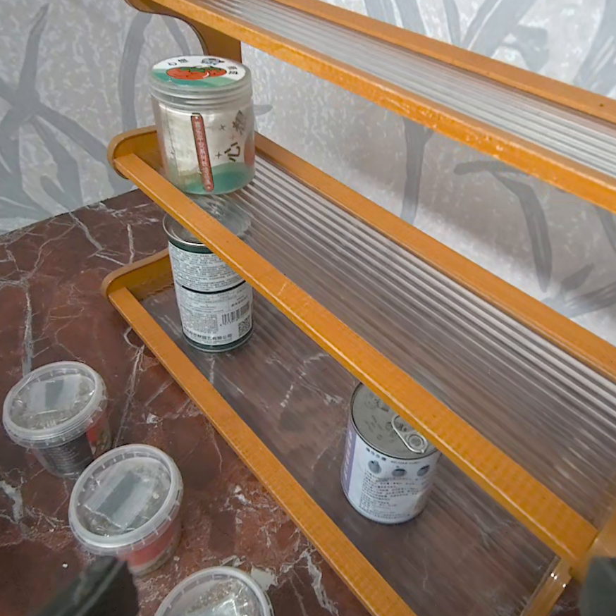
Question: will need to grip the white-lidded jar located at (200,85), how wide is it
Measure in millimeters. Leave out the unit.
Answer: 79

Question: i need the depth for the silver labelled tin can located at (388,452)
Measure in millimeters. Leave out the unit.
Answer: 320

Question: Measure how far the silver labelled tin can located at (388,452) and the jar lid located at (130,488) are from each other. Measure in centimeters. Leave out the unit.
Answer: 18.0

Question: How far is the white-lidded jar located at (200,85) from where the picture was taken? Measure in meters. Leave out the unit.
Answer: 0.374

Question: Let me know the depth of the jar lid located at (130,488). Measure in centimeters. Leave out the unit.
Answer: 32.8

